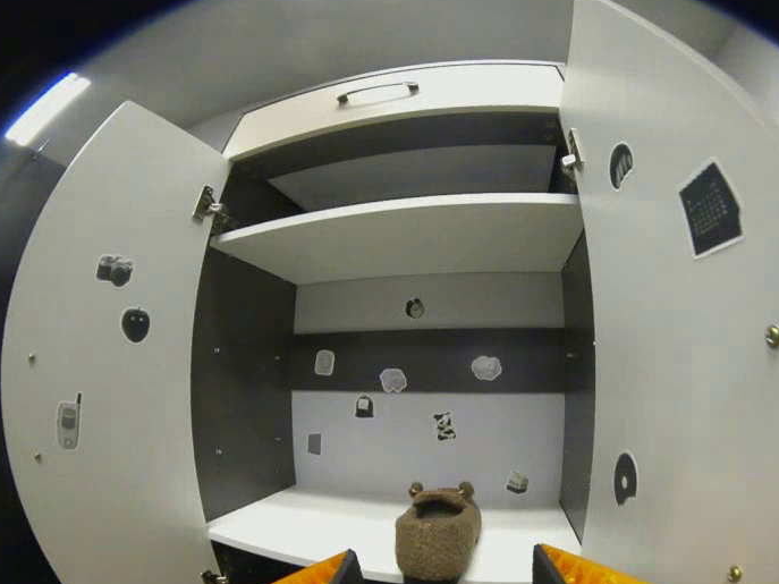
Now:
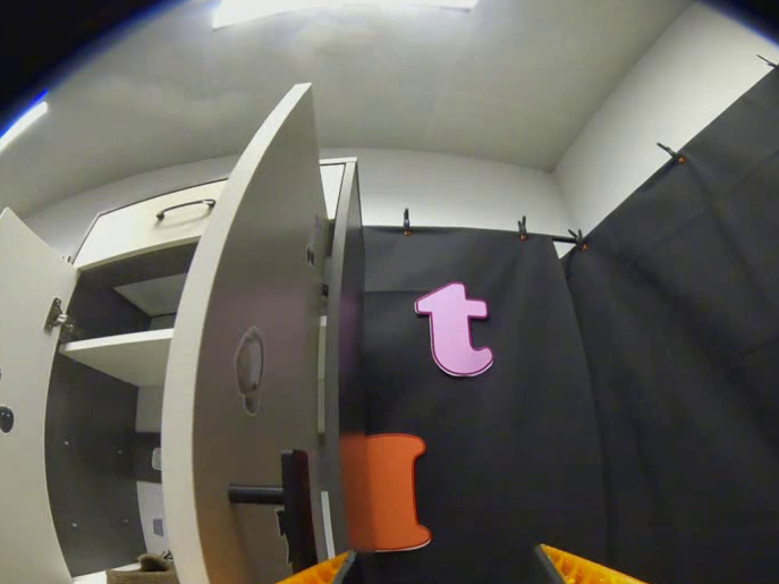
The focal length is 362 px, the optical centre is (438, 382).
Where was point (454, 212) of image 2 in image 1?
hidden
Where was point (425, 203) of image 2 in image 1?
hidden
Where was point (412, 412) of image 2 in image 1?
hidden
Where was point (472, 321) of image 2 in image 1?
hidden
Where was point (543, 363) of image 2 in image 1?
hidden
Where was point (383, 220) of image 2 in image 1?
hidden
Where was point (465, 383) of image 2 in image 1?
hidden
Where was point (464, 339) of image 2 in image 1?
hidden
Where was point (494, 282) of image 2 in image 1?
hidden
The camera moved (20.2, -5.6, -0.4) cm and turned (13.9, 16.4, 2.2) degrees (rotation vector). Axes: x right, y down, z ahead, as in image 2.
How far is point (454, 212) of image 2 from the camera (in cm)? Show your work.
Match in image 1: hidden, so can't triangulate
Depth by eye ≈ 158.2 cm
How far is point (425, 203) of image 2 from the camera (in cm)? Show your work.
Match in image 1: hidden, so can't triangulate
Depth by eye ≈ 158.7 cm
